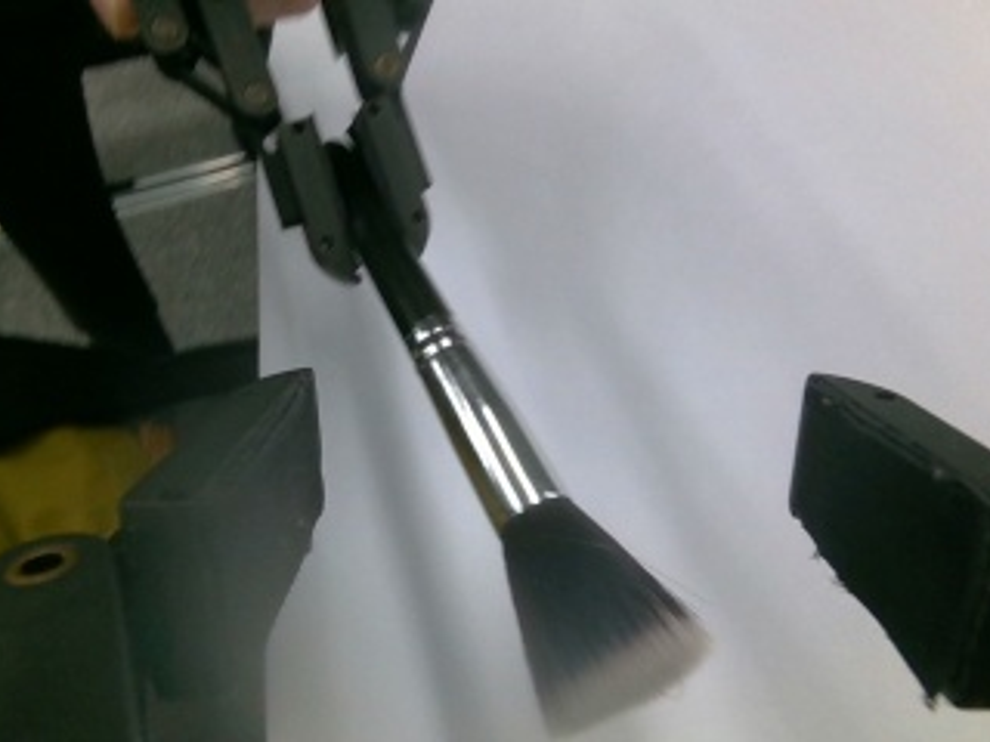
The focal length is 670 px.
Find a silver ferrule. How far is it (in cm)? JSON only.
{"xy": [515, 483], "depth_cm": 10.9}
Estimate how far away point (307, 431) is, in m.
0.091
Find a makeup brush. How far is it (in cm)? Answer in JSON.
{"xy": [614, 638], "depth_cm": 9.2}
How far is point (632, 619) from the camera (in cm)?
9.3
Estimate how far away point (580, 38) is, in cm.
34.3
